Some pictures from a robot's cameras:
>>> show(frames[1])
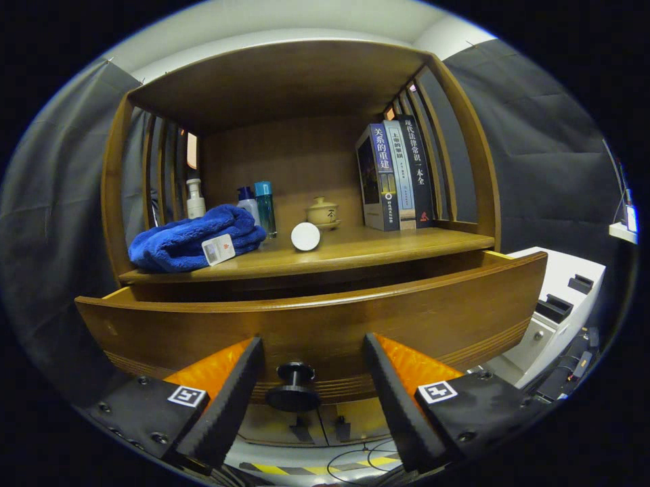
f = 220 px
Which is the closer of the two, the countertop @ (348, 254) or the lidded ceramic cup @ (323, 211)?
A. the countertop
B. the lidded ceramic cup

A

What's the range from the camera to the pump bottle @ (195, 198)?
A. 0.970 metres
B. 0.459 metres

B

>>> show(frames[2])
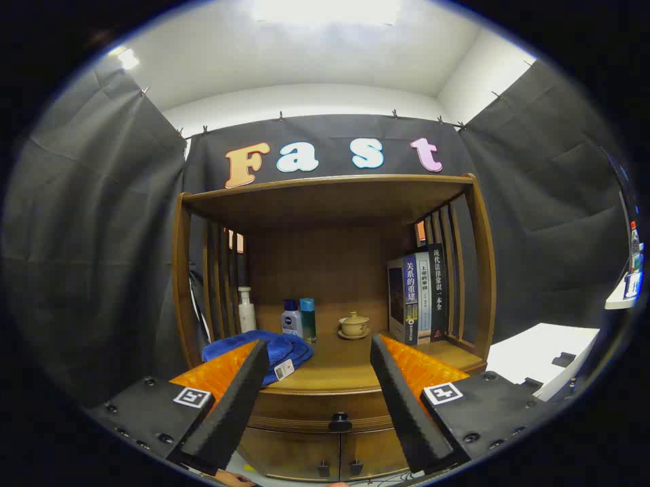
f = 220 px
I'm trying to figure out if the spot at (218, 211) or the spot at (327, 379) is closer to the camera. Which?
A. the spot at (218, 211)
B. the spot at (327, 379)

B

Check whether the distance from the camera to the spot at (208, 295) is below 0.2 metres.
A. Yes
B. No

B

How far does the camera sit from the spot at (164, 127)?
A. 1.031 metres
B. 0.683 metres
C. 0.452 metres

A

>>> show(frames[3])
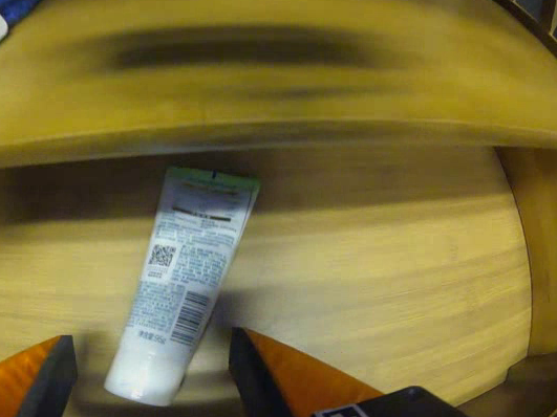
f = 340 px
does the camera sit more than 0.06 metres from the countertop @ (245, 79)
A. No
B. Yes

B

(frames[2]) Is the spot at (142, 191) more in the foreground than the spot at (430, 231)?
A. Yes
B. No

B

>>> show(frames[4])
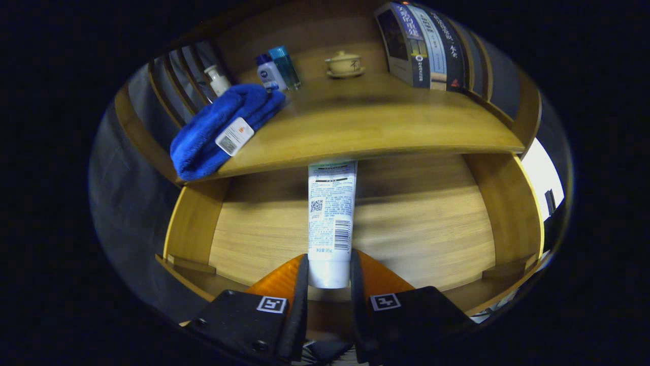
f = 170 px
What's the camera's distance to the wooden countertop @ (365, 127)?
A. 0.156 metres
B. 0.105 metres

A

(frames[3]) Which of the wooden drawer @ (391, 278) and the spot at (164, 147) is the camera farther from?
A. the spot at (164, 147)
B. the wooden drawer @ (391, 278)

B

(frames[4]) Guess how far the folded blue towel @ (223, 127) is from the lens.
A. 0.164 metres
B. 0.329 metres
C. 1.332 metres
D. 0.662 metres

A

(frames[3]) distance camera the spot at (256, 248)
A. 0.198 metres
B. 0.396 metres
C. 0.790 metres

A

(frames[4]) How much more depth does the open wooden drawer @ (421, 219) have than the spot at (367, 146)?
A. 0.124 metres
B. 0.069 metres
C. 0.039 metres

B

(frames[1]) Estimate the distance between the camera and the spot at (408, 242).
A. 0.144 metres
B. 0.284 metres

B

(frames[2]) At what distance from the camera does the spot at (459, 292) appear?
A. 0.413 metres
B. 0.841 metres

A

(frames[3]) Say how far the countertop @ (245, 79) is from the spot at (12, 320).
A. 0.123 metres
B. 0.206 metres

B

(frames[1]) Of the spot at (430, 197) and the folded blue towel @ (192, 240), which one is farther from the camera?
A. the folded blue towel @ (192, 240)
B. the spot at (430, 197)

B

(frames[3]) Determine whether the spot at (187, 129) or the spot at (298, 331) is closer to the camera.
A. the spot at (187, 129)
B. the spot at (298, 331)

A

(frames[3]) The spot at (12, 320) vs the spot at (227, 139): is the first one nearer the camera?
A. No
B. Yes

A

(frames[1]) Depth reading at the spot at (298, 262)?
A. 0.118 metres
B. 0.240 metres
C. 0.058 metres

B

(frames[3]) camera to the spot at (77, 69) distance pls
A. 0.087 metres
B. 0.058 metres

A

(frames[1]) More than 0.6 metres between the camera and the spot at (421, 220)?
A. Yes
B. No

B

